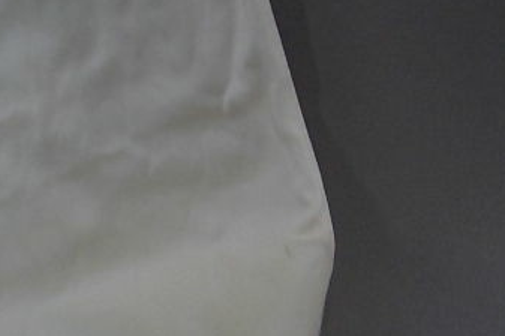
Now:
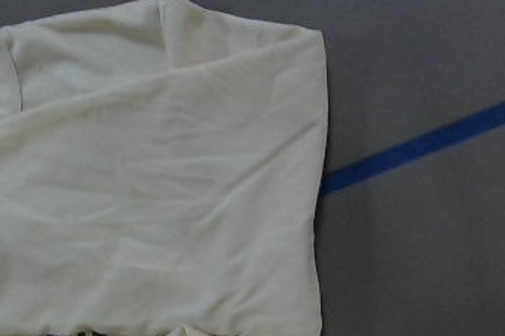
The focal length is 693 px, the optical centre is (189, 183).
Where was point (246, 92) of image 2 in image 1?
out of view
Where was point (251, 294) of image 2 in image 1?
out of view
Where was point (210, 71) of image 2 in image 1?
out of view
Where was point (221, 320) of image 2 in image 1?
out of view
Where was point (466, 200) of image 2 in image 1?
out of view
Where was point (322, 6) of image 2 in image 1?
out of view
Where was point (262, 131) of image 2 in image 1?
out of view
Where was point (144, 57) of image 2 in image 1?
out of view
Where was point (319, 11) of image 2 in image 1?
out of view
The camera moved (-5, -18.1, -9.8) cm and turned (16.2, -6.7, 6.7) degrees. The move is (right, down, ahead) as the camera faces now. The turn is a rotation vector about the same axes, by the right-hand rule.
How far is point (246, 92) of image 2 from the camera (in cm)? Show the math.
Same point in image 1: out of view, so can't triangulate
Estimated depth ~ 35.9 cm
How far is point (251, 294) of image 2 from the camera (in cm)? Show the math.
Same point in image 1: out of view, so can't triangulate
Estimated depth ~ 35.9 cm
